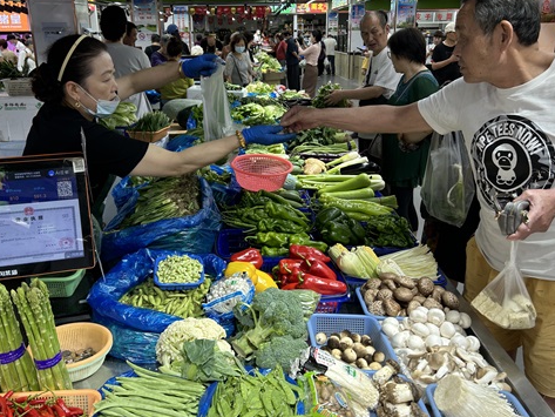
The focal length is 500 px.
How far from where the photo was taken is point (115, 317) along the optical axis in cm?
207

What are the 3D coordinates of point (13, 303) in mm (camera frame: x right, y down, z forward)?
(-968, 348, 1830)

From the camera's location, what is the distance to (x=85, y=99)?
2446 mm

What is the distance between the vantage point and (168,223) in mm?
2642

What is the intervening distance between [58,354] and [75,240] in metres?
0.46

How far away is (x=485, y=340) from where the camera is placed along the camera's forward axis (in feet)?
7.59

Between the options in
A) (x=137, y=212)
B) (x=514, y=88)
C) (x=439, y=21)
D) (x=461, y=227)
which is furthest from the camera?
(x=439, y=21)

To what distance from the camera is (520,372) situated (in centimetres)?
208

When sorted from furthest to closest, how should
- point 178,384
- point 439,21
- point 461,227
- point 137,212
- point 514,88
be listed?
point 439,21 → point 461,227 → point 137,212 → point 514,88 → point 178,384

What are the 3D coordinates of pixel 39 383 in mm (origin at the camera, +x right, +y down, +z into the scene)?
(-842, 617, 1773)

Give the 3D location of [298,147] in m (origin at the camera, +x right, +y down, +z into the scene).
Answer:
(0.24, -0.71, 5.85)

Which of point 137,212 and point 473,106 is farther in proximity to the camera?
point 137,212

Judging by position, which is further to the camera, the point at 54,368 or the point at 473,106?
the point at 473,106

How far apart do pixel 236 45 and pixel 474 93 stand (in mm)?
9636

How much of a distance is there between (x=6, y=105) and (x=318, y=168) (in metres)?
2.98

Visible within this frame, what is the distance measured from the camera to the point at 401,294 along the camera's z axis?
2490 mm

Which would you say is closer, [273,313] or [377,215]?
[273,313]

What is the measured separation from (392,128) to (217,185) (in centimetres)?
145

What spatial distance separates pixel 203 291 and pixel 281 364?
569 millimetres

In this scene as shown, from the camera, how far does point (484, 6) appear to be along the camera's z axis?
1966 millimetres

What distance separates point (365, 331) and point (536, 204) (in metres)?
0.96

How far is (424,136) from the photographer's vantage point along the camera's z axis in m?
4.06

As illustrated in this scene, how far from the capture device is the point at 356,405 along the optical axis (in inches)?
74.3
